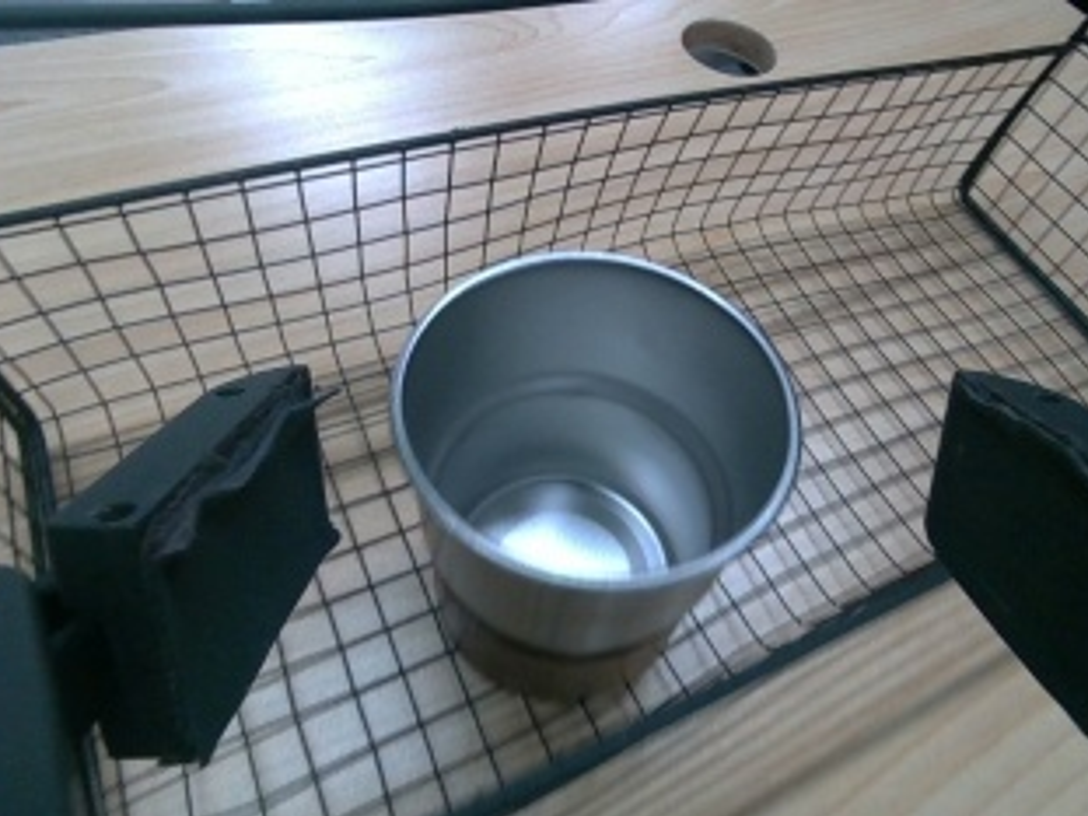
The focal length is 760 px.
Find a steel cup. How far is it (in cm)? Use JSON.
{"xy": [596, 457], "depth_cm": 21.6}
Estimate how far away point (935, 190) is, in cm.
33.9
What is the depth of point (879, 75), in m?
0.24
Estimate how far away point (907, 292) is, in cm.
30.1
